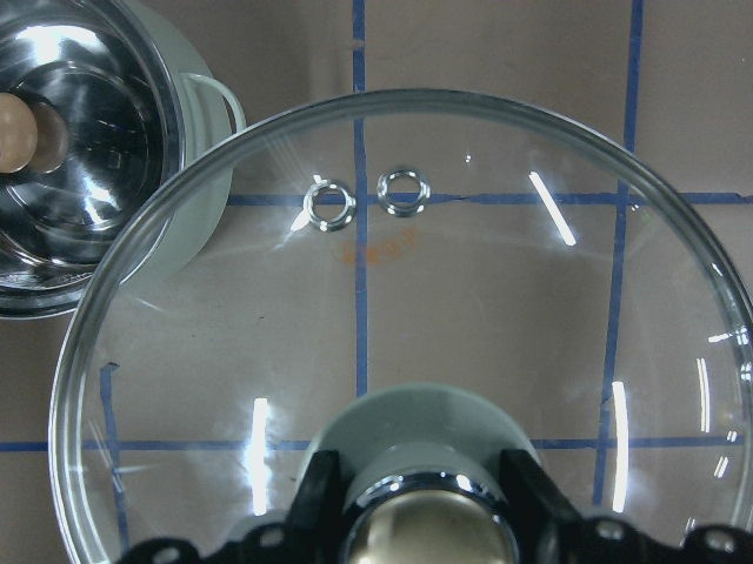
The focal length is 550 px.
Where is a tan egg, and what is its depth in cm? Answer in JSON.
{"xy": [19, 134], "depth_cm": 42.3}
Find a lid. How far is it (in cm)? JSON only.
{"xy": [468, 241], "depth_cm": 47.8}
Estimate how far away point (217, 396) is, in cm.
50.6
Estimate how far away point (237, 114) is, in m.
0.365
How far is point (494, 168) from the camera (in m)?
0.423
